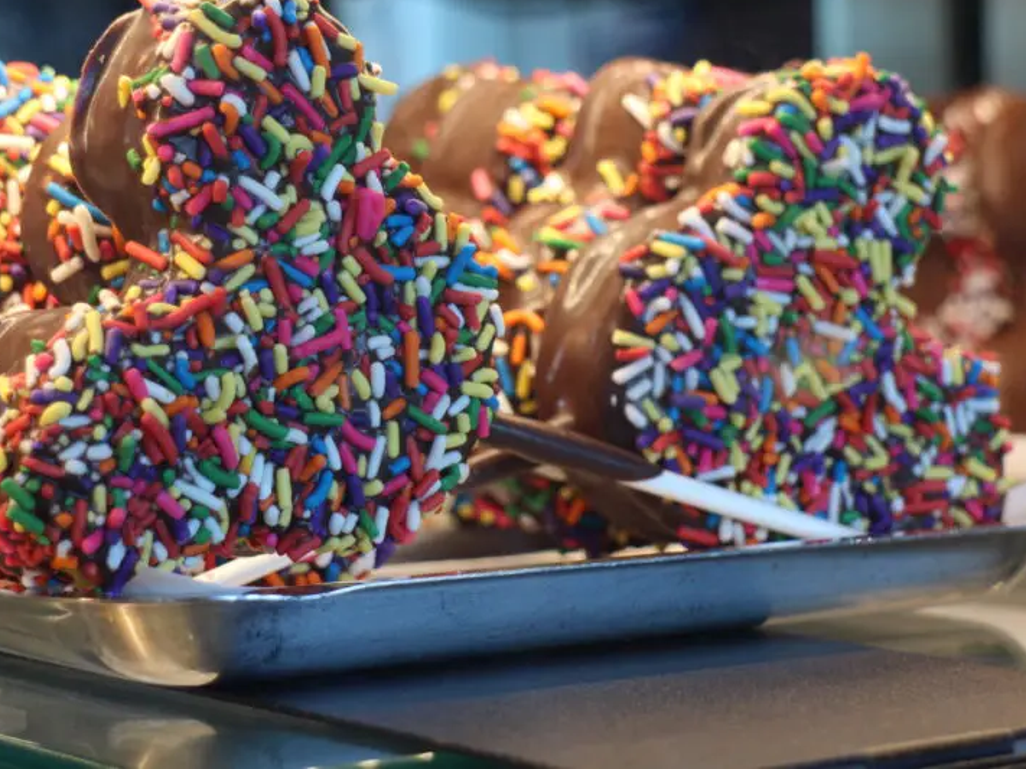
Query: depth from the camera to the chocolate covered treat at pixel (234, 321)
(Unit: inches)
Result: 19.7 in.
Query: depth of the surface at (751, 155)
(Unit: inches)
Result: 22.5 in.
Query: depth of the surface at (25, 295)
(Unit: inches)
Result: 22.2 in.
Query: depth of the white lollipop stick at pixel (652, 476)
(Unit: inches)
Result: 21.9 in.
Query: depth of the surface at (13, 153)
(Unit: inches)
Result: 22.6 in.
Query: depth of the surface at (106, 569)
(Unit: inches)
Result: 19.5 in.
